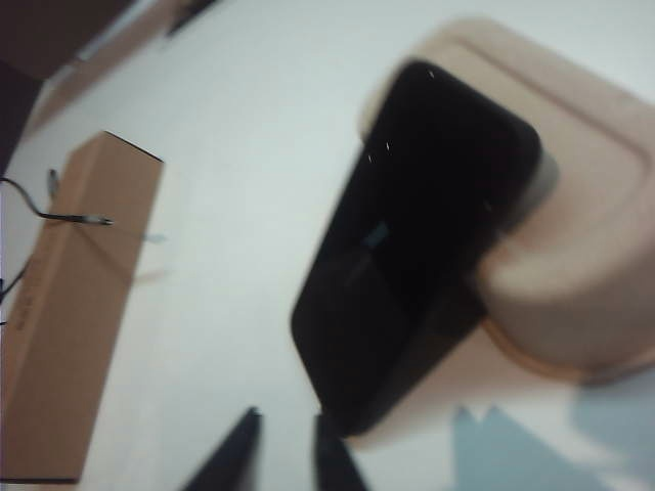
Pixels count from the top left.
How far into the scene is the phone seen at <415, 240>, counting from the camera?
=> Maybe 6.8 inches.
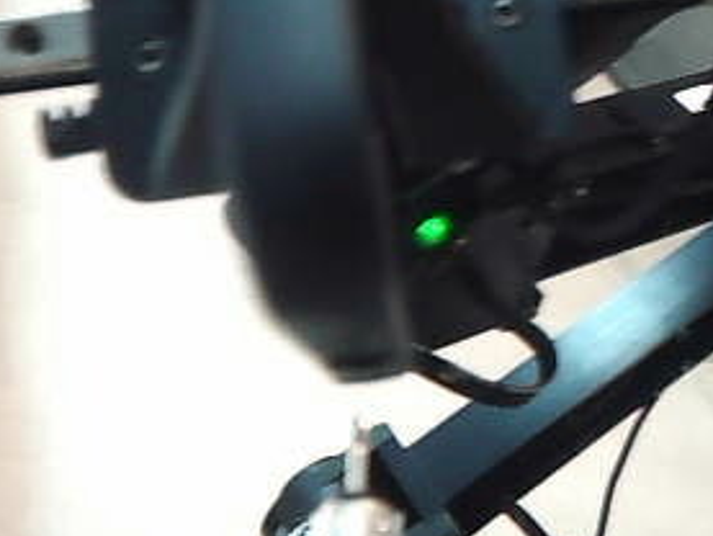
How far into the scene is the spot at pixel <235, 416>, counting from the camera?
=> Maybe 74.6 inches.
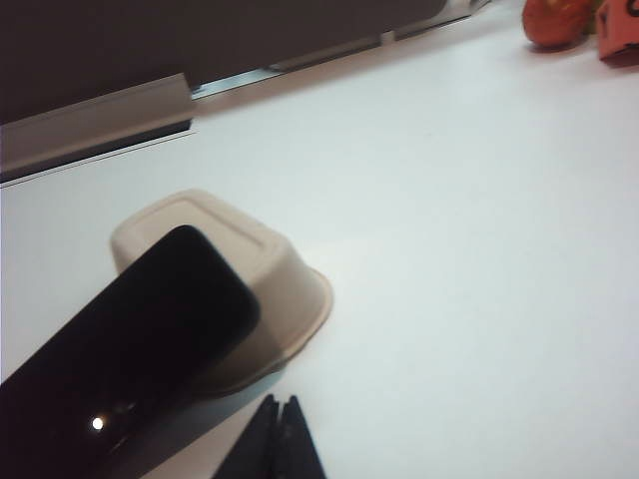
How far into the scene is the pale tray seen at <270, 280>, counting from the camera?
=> Maybe 10.1 inches.
